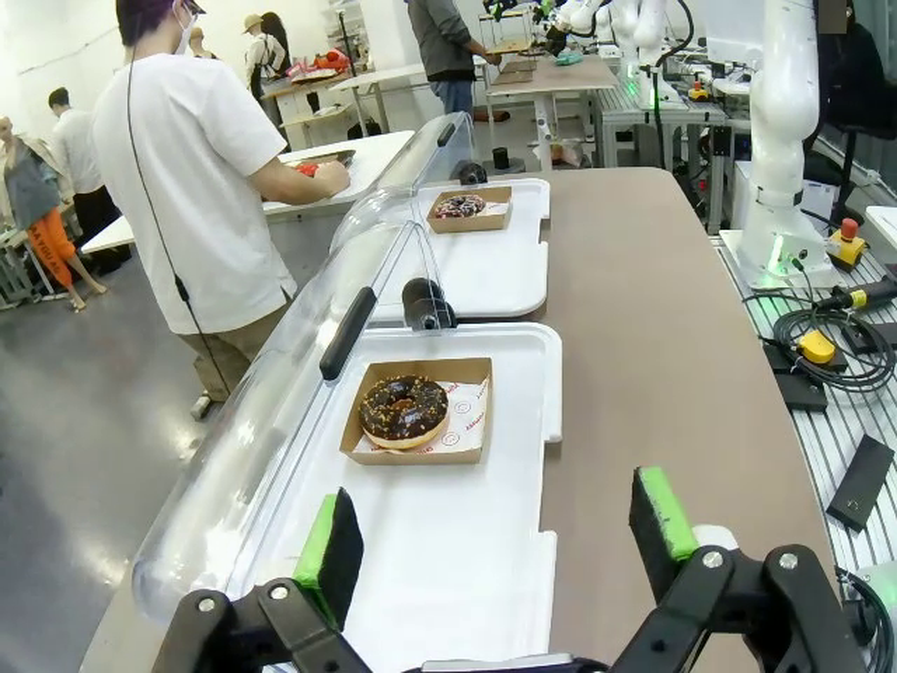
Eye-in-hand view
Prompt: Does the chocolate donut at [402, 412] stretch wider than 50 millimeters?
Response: Yes

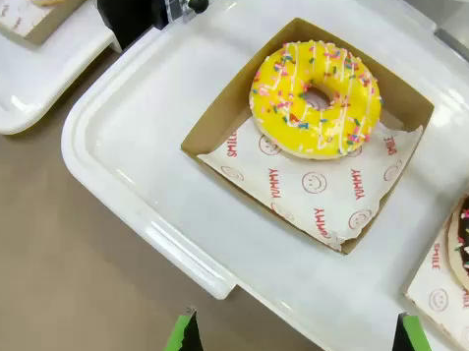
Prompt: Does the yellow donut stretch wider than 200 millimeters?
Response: No

